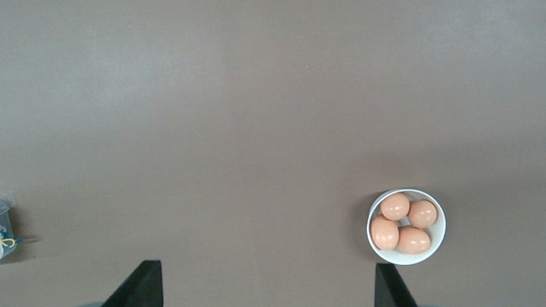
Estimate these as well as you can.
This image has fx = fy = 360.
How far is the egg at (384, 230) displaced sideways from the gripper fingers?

The lateral offset of the egg at (384, 230) from the gripper fingertips is 147 millimeters to the right.

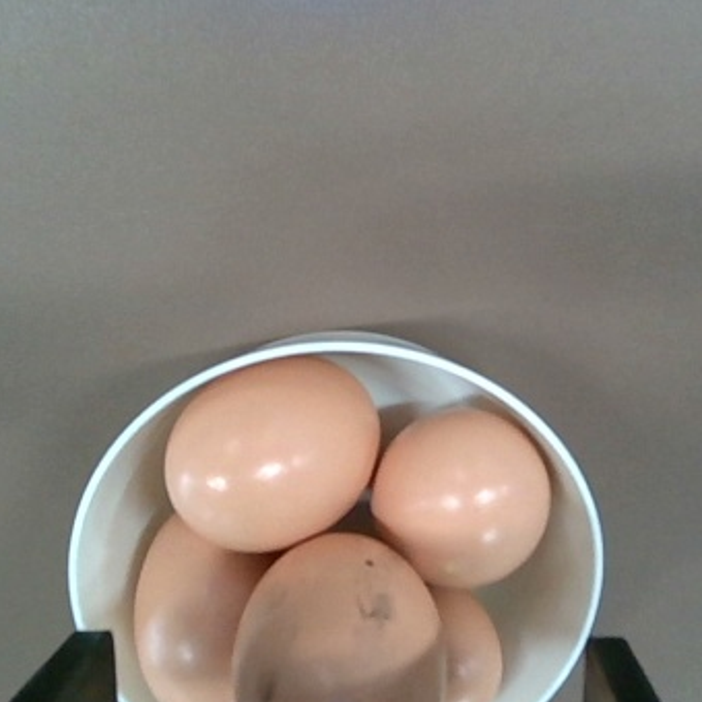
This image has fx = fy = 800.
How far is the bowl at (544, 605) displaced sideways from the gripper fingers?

The lateral offset of the bowl at (544, 605) from the gripper fingertips is 44 millimeters to the right.

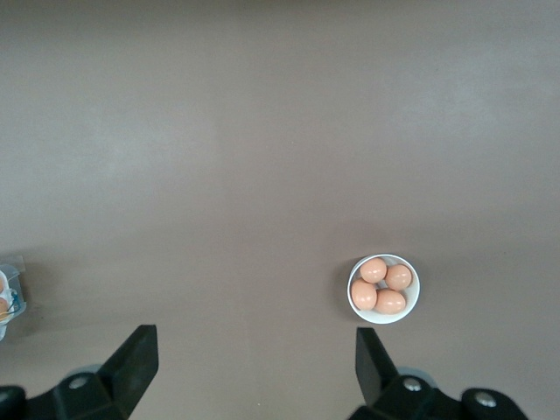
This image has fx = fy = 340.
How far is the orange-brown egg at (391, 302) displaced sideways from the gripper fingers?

The lateral offset of the orange-brown egg at (391, 302) from the gripper fingertips is 194 millimeters to the right.

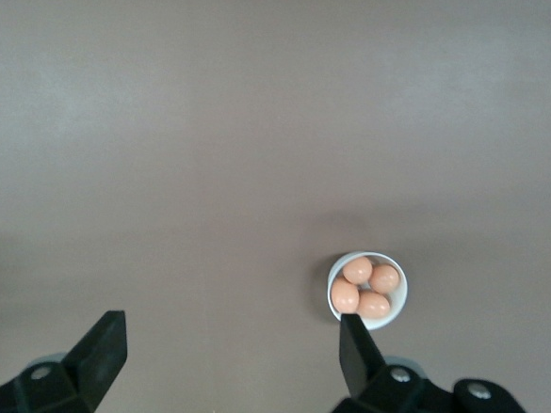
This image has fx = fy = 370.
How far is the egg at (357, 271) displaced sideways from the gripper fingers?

The lateral offset of the egg at (357, 271) from the gripper fingertips is 153 millimeters to the right.

